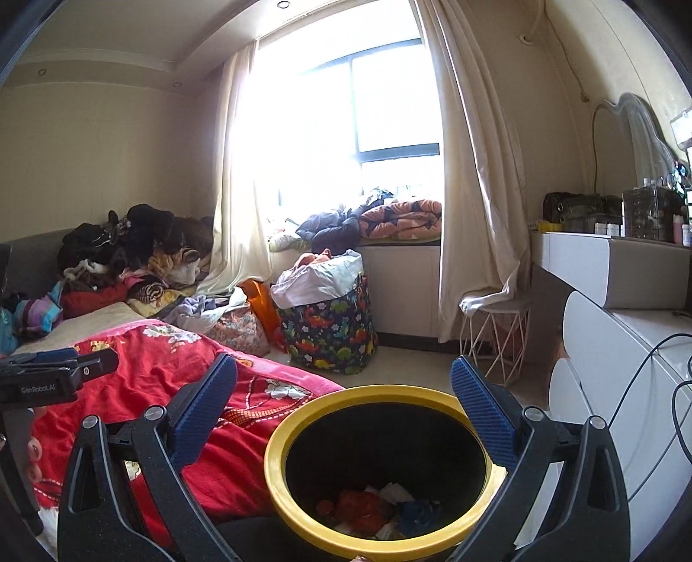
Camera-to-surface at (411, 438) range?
Approx. 0.35 meters.
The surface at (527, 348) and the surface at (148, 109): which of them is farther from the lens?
The surface at (148, 109).
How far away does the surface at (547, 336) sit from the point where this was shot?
Approx. 1.08 meters.
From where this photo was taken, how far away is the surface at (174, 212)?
Approx. 2.29 meters.
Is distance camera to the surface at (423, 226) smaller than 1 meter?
No.
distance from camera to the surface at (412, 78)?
Approx. 1.82 meters.
